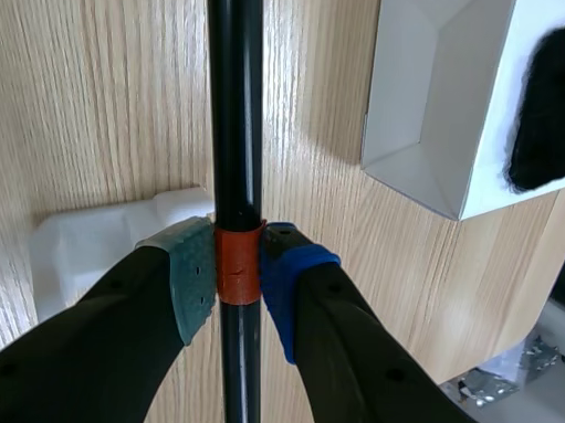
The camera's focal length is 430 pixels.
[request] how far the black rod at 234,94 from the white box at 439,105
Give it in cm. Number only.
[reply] 14.5
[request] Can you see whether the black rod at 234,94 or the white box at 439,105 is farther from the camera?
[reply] white box
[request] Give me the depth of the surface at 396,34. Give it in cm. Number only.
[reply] 22.2
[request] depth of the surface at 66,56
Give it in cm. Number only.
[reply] 17.1
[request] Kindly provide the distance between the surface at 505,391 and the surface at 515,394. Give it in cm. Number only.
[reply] 8.2
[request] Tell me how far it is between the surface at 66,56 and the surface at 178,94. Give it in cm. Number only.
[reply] 4.8
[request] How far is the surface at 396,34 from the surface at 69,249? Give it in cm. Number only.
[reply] 18.8
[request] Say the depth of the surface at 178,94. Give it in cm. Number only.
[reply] 19.9
